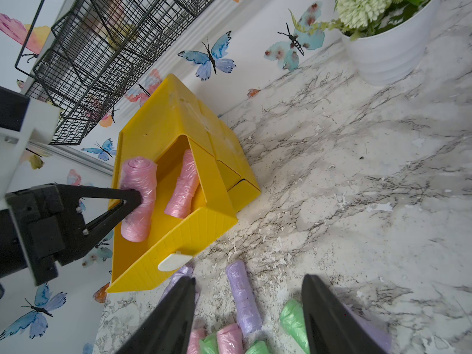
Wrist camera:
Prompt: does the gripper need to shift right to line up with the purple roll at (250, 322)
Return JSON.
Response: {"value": true}

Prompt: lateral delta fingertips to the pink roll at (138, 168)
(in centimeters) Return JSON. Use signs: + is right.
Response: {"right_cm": -12.2}

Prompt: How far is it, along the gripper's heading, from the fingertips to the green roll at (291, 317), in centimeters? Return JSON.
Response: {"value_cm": 10.7}

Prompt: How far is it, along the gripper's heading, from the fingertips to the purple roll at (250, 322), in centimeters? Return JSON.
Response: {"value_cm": 12.3}

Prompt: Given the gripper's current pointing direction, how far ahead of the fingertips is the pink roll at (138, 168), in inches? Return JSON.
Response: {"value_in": 5.6}

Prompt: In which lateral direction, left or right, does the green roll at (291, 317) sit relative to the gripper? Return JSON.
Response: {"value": "right"}

